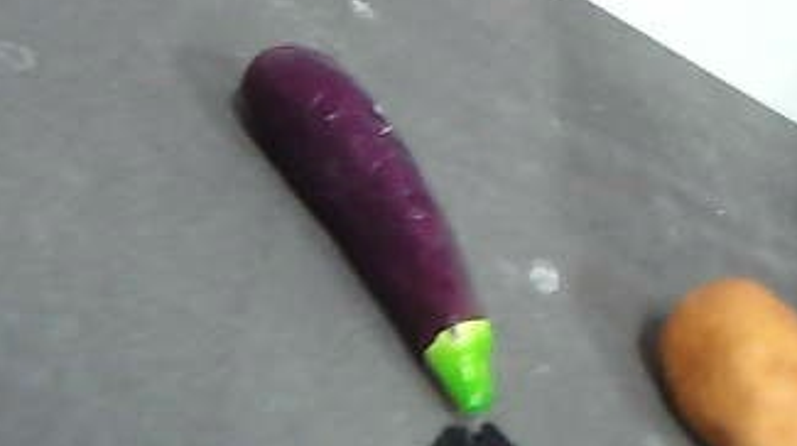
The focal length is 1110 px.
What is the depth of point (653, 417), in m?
0.457
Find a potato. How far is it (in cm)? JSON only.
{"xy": [751, 378], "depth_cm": 43.5}
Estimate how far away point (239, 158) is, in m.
0.427
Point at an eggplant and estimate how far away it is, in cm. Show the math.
Pixel: (366, 211)
Edge pixels: (344, 253), (428, 190)
Size in pixels = sqrt((428 - 344)^2 + (253 - 190)^2) = 105 px
True size ≈ 3.9 cm
Distance = focal length * true size / size in pixels = 1110 * 3.9 / 105 = 41.2 cm
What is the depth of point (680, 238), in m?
0.585
